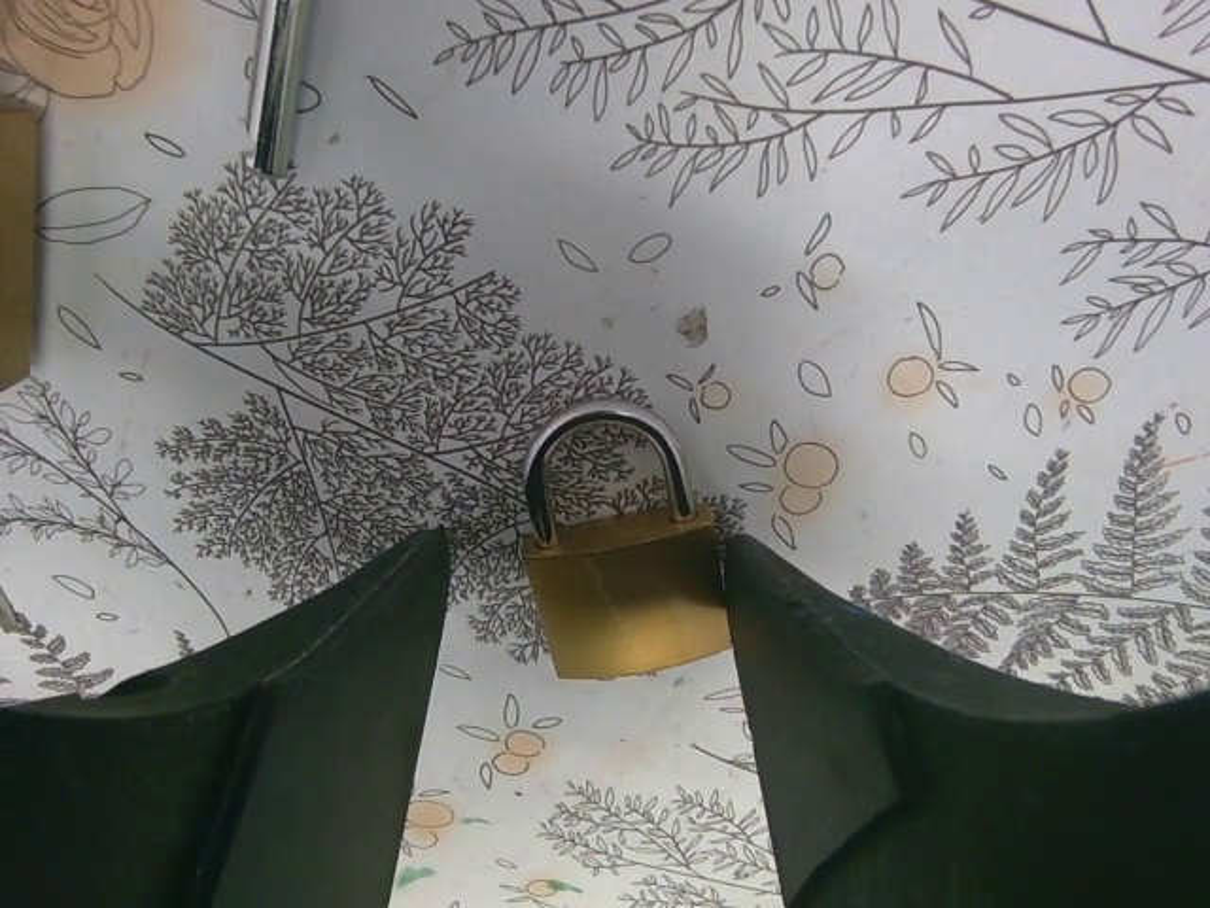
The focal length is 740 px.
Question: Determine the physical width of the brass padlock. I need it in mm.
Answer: 37

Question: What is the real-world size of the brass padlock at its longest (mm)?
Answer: 55

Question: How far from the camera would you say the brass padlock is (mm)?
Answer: 140

